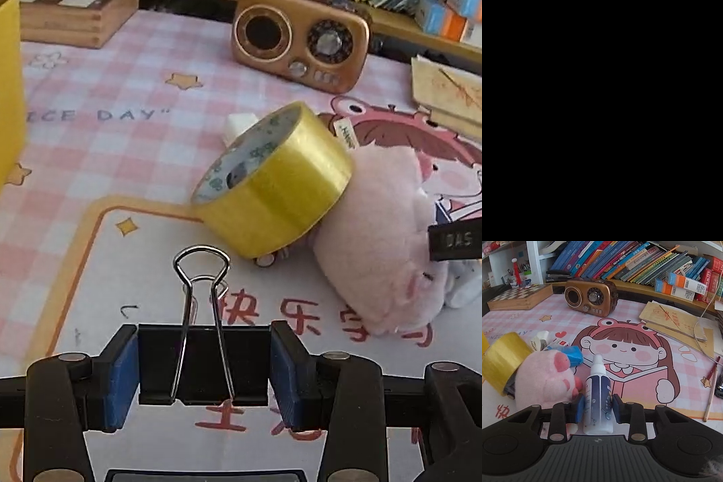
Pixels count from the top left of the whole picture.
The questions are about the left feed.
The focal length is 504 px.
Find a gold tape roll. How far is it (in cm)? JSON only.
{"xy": [274, 180], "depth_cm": 24.7}
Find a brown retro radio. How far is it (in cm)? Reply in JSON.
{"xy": [301, 45], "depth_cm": 46.9}
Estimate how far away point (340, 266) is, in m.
0.27
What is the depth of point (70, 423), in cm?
7.5
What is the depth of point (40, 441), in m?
0.07
